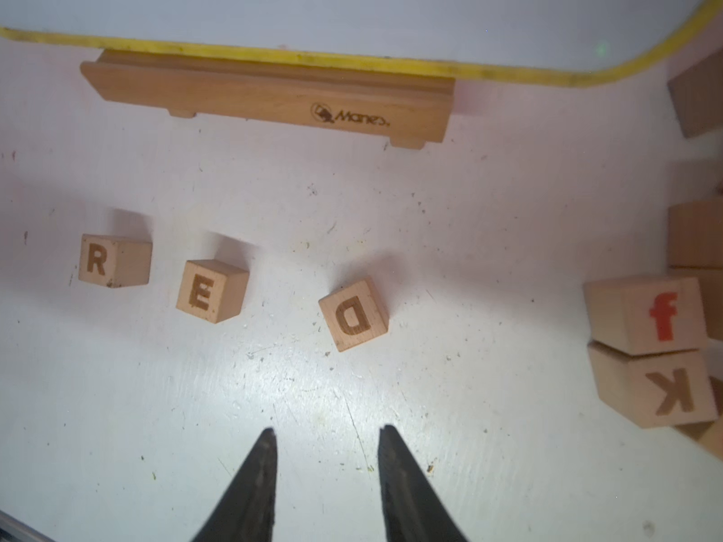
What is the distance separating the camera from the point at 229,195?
8.14 inches

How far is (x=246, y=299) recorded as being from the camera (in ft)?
0.680

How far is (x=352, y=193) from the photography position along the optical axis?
19.7 centimetres

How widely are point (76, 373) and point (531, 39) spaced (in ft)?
1.176

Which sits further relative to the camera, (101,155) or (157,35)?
(101,155)

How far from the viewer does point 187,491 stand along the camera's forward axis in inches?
8.62

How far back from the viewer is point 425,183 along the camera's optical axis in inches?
7.52

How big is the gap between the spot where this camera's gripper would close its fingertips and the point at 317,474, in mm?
139

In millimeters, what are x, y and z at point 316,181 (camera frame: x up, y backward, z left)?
(55, -199, 31)

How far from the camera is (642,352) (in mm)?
153

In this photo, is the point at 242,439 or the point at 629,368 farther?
the point at 242,439

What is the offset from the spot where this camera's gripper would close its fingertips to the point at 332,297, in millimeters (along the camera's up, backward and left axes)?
(36, -75, 8)

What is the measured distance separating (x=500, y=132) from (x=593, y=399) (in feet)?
0.495

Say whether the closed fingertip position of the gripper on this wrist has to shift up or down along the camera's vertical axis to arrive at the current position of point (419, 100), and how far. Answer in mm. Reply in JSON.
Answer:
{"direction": "up", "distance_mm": 118}

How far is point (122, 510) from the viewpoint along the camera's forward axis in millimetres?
227

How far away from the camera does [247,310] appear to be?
20.8cm

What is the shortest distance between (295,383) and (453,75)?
0.617 feet

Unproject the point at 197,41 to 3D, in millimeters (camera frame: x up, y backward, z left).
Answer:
(111, -149, 85)

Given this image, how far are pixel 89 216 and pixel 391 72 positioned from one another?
0.814 feet

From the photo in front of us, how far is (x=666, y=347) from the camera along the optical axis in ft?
0.498

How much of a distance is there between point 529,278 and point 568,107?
9.1 centimetres

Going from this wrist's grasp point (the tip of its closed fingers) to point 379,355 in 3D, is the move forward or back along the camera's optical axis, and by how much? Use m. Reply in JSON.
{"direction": "forward", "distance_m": 0.103}

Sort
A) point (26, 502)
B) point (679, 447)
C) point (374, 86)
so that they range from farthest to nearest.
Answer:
point (26, 502)
point (679, 447)
point (374, 86)

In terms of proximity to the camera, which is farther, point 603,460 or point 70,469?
point 70,469

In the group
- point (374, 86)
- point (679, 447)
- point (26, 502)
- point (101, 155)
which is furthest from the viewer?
point (26, 502)

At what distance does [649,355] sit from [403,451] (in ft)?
0.466

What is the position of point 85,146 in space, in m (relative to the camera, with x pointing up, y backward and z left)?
(0.093, -0.220, 0.220)
